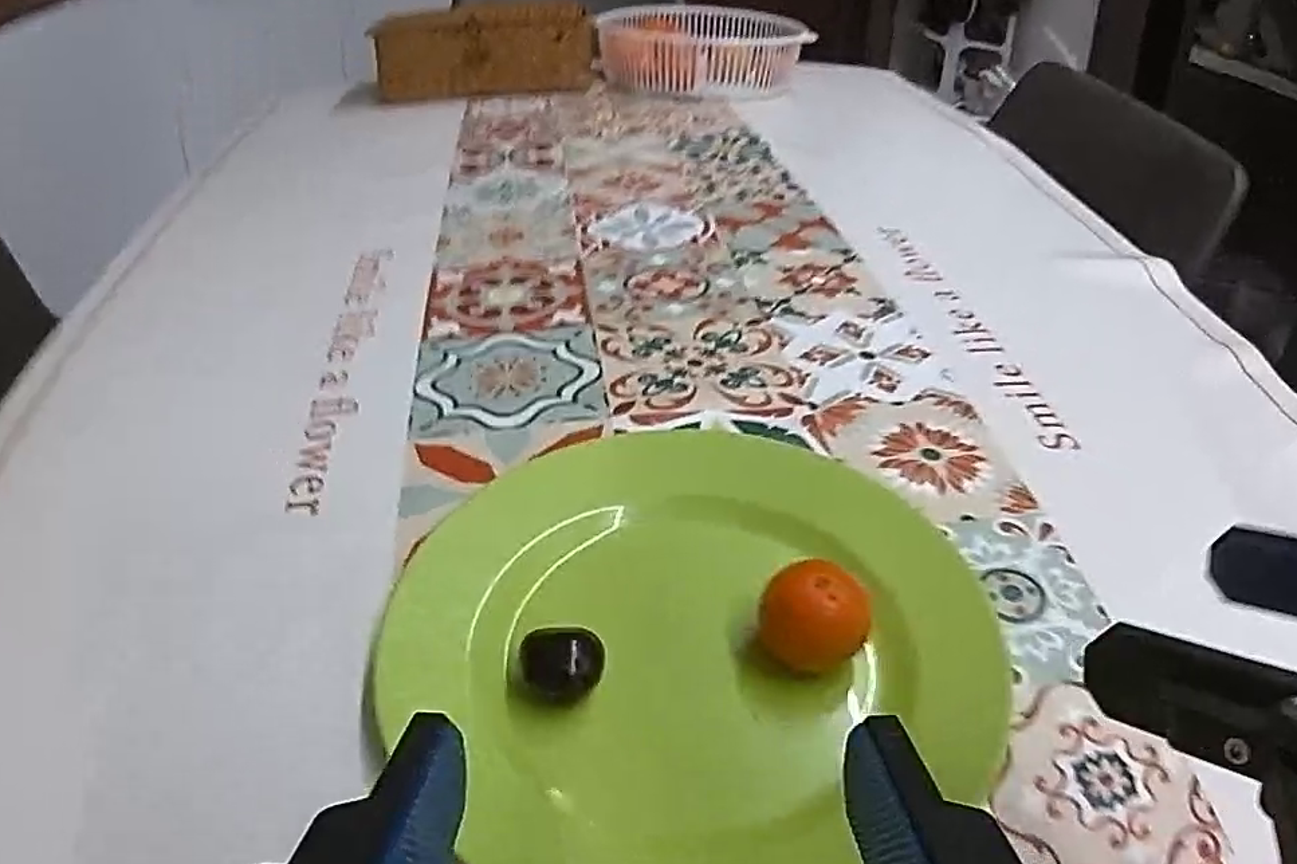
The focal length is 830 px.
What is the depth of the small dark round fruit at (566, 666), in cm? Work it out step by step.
True size ~ 2.8 cm
Edge pixels: (518, 666), (604, 666)
Size in the image = 604 - 518 = 86 px
Depth = focal length * true size / size in the image = 830 * 2.8 / 86 = 27.0 cm
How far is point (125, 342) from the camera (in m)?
0.459
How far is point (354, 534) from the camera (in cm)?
33.7
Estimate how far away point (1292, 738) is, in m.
0.089
